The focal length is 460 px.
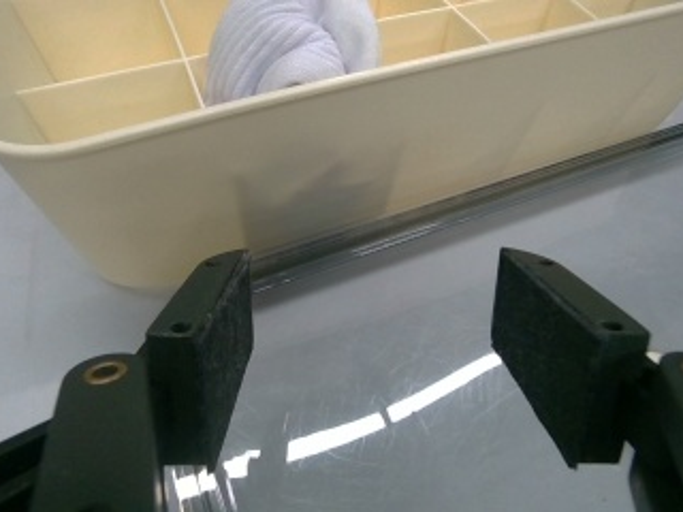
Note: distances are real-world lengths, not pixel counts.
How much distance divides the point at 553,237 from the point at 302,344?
11.4 centimetres

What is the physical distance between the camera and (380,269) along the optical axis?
180mm

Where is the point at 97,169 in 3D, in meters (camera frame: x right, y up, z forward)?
(-0.060, 0.021, 0.111)

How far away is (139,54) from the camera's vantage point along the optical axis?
217 mm

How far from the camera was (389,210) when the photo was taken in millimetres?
185

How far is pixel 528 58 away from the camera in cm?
14.4

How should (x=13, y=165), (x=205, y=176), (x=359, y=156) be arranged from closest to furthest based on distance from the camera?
(x=13, y=165) → (x=205, y=176) → (x=359, y=156)

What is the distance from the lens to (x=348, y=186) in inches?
6.33

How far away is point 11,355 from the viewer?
15.1cm

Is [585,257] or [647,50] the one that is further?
[585,257]

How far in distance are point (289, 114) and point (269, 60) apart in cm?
4.3

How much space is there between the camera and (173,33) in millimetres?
175

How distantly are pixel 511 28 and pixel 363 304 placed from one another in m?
0.151

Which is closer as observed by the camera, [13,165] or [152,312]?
[13,165]

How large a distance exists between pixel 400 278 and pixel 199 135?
0.094m

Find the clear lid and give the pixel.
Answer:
(440, 340)

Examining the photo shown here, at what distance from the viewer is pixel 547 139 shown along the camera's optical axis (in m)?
0.192

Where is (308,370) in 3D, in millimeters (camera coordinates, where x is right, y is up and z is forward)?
(-11, -38, 156)
